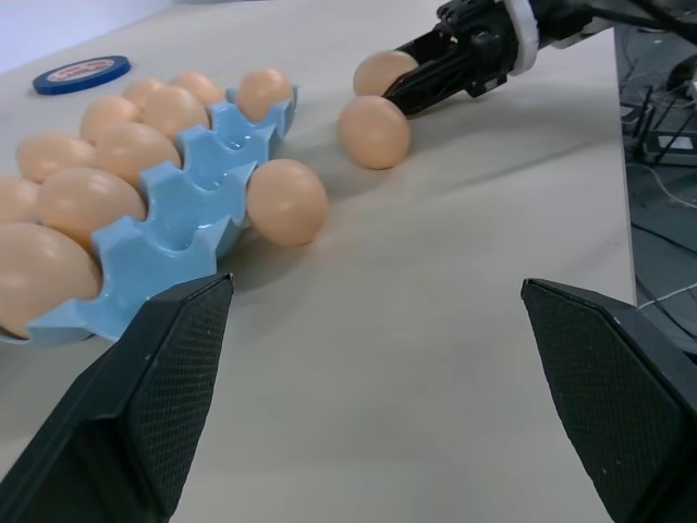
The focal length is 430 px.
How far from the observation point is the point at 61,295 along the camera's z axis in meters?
0.161

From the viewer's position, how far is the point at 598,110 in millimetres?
289

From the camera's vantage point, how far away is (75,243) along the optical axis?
0.172 metres

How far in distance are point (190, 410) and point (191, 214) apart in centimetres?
15.1

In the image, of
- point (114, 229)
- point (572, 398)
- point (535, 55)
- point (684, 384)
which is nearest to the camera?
point (684, 384)

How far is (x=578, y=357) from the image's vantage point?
0.080 meters

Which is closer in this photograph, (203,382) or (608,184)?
(203,382)

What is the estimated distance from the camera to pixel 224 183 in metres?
0.212

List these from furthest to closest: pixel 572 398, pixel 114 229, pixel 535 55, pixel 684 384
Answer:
pixel 535 55 > pixel 114 229 > pixel 572 398 > pixel 684 384

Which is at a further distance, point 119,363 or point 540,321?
point 540,321

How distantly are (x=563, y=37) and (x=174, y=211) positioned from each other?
26.0 cm

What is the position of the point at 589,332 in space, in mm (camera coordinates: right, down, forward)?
(43, 13, 77)

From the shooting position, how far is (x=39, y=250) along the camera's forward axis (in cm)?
16.0

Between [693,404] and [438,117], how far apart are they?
11.41 inches

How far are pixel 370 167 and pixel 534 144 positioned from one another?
10.3 centimetres

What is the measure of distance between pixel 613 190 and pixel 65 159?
286 millimetres

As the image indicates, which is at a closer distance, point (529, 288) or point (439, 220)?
point (529, 288)

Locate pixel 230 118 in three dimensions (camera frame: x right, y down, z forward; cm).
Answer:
(-7.7, -9.4, 27.7)

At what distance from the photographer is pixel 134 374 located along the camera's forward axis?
6.1cm

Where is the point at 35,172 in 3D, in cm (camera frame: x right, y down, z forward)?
(-16.2, -4.7, 21.9)

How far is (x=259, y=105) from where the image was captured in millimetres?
284

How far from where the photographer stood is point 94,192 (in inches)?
7.32

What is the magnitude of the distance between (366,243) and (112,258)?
0.113 m
